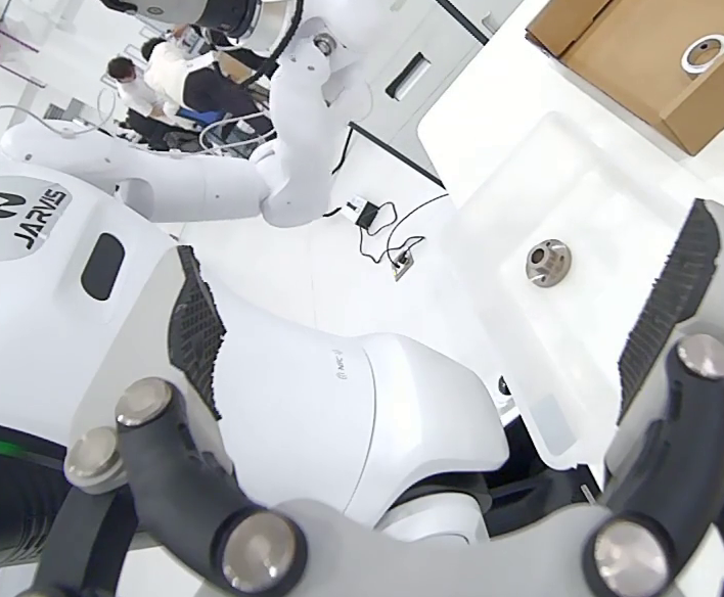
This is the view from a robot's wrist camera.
How far is the point at (449, 56) from where the picture was taken in centimeters?
99.0 cm.
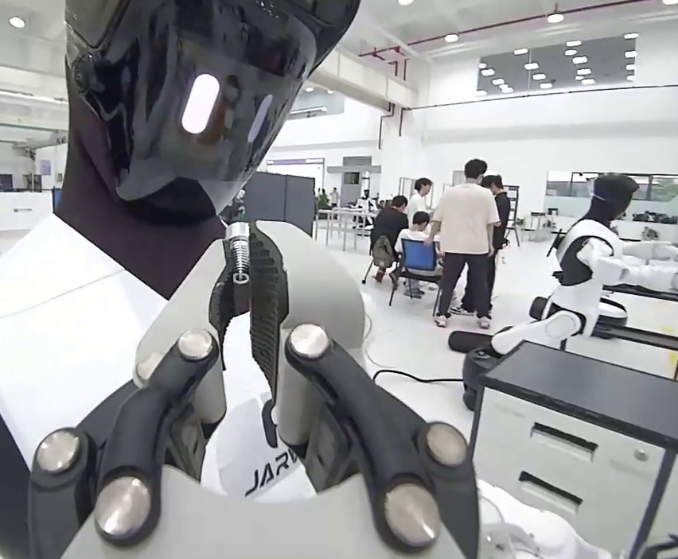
How far is the point at (369, 29) from where the picture was taken in centimeters?
584.6 cm.
